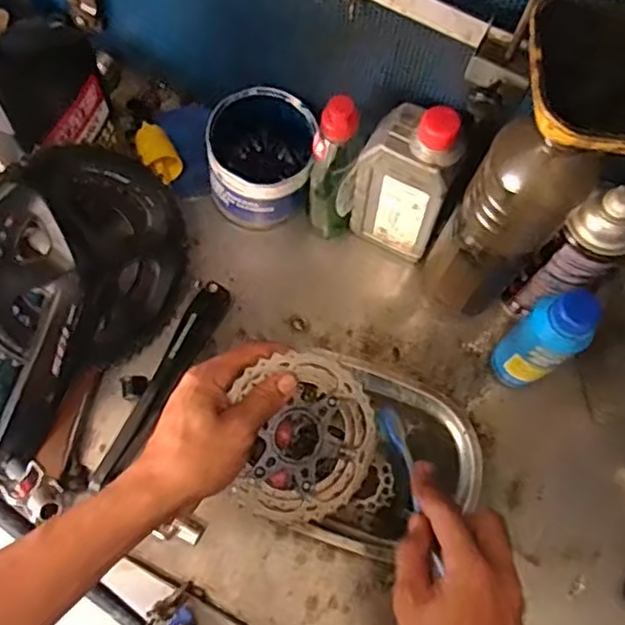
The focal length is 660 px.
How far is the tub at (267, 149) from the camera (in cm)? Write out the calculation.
Edges: (261, 85), (261, 229)
Actual span ≈ 14.0 cm
Apparent span = 229 - 85 = 144 px
Depth = focal length × actual span / apparent span = 660 × 14.0 / 144 = 64.2 cm
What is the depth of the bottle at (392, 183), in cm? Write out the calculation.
Edges: (444, 105), (385, 248)
Actual span ≈ 13.6 cm
Apparent span = √((444 - 385)² + (248 - 105)²) = 155 px
Depth = focal length × actual span / apparent span = 660 × 13.6 / 155 = 57.9 cm
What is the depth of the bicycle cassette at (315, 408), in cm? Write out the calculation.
Edges: (295, 350), (295, 524)
Actual span ≈ 13.0 cm
Apparent span = 524 - 350 = 174 px
Depth = focal length × actual span / apparent span = 660 × 13.0 / 174 = 49.3 cm
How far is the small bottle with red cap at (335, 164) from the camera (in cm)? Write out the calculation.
Edges: (345, 94), (321, 235)
Actual span ≈ 13.0 cm
Apparent span = √((345 - 321)² + (235 - 94)²) = 143 px
Depth = focal length × actual span / apparent span = 660 × 13.0 / 143 = 60.0 cm
